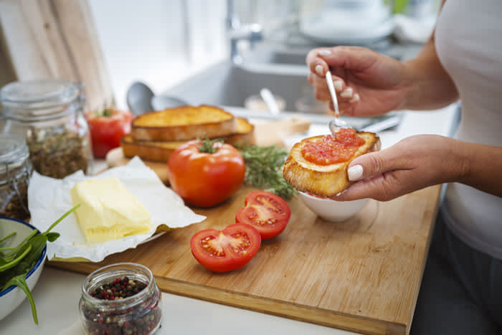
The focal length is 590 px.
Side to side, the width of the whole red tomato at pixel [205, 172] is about 8.7 cm.
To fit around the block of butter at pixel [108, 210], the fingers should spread 6.4 cm.
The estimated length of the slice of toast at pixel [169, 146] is 17.1 cm.
